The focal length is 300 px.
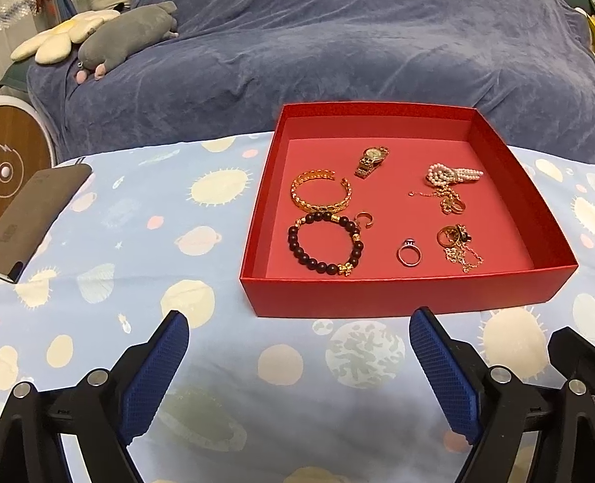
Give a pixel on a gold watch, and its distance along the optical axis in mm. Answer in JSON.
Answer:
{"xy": [370, 160], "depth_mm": 305}

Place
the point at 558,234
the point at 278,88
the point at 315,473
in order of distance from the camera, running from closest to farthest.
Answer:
1. the point at 315,473
2. the point at 558,234
3. the point at 278,88

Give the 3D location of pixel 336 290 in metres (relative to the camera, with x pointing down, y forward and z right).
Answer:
(0.029, 0.177, 0.023)

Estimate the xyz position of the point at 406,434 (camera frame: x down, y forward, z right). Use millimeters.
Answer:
(118, 150, 65)

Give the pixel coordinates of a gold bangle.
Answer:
[321,192]

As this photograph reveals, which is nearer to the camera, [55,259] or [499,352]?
[499,352]

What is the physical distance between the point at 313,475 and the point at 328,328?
0.332ft

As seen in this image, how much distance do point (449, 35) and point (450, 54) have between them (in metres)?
0.19

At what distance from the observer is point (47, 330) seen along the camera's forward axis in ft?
0.68

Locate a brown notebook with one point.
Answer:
(33, 222)

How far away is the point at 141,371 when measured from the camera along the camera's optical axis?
0.07 meters

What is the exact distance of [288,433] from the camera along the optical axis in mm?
158

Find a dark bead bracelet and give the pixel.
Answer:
[326, 244]

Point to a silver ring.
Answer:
[410, 254]

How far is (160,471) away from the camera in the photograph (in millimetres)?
140

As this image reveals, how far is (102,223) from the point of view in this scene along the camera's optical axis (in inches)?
11.60

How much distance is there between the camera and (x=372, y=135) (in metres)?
0.35

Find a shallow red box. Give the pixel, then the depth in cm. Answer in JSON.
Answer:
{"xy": [402, 293], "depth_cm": 17.7}

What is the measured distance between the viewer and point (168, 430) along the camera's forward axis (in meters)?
0.16

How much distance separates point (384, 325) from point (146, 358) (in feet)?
0.54

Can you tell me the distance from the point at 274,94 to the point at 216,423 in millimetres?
739

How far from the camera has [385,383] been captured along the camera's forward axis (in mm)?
174

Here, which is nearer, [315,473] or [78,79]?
[315,473]
